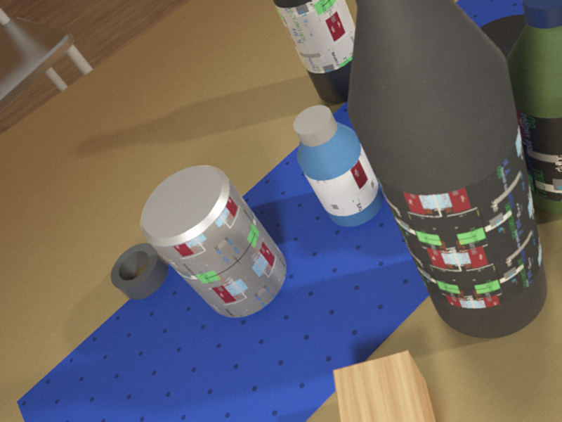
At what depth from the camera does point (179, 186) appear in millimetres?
441

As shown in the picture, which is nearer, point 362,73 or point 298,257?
point 362,73

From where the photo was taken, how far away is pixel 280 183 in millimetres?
565

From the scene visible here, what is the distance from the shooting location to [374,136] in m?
0.274

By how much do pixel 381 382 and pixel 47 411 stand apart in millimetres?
309

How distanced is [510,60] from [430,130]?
14.2 cm

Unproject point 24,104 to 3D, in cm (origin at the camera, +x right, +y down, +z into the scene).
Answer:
(-105.5, -43.7, 246.1)

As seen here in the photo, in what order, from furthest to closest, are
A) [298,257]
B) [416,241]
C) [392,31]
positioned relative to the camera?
[298,257], [416,241], [392,31]

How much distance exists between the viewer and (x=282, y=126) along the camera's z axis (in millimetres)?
620

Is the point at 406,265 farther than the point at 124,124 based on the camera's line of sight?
No

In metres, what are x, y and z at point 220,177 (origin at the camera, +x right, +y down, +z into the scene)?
(-0.043, -0.024, 0.429)

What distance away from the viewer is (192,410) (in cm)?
44.9

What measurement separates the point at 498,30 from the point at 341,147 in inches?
7.68

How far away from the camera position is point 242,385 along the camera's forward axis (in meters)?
0.445

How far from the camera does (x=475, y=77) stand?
0.831 feet

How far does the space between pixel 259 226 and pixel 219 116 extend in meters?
0.254

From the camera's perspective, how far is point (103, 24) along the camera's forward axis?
264.2 cm
